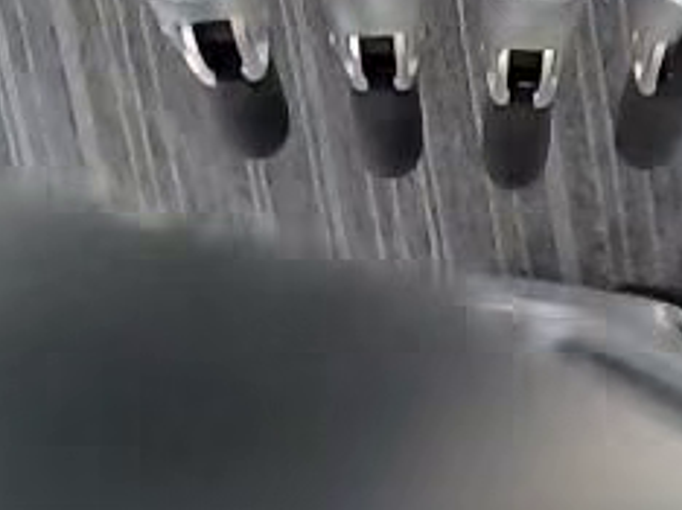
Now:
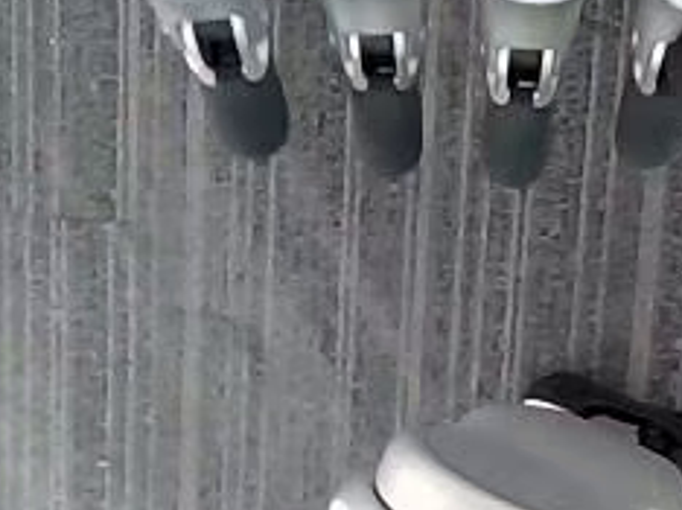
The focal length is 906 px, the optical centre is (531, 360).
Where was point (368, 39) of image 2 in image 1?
on the gripper
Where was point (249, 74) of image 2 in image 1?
on the gripper
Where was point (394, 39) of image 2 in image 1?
on the gripper
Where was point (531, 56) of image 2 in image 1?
on the gripper
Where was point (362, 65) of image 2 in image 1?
on the gripper
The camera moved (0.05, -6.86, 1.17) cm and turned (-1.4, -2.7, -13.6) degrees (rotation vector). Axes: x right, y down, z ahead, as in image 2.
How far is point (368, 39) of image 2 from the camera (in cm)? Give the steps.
In image 1: it moves with the camera, so can't triangulate
Depth by eye: about 16.1 cm
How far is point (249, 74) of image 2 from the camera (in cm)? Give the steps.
In image 1: it moves with the camera, so can't triangulate
Depth by eye: about 15.2 cm
